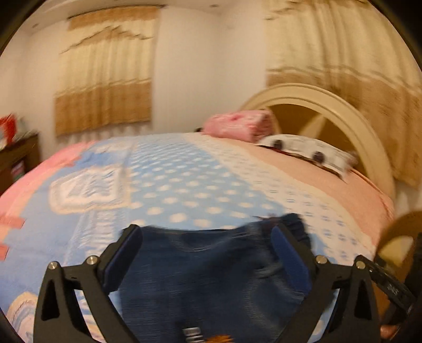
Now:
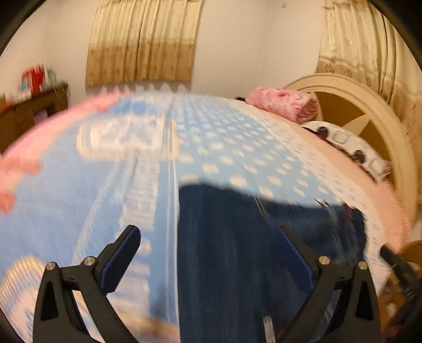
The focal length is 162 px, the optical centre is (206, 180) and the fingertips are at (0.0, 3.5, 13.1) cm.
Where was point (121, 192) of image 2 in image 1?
[87, 239]
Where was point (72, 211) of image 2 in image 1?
[51, 257]
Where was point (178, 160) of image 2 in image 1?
[130, 206]
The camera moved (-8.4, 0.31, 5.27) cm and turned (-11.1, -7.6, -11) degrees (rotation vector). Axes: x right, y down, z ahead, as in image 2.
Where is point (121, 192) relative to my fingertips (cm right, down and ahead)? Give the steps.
Match in image 1: (87, 239)
Lens distortion: too large to triangulate
Estimated depth ~ 24.0 cm
Right of the camera ~ -13.9 cm
Down from the camera ~ 2.0 cm
From the fingertips = (right, down, depth) - fingertips = (-13.9, 2.0, 24.0) - (0.0, 3.5, 13.1) = (-13.9, -1.5, 10.9) cm
Between the fingers? no
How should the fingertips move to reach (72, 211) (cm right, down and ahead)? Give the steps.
Match in image 1: (51, 257)
Lens distortion: too large to triangulate
Estimated depth ~ 18.2 cm
Right of the camera ~ -20.7 cm
Down from the camera ~ 4.8 cm
From the fingertips = (right, down, depth) - fingertips = (-20.7, 4.8, 18.2) - (0.0, 3.5, 13.1) = (-20.7, 1.3, 5.1) cm
Between the fingers? no
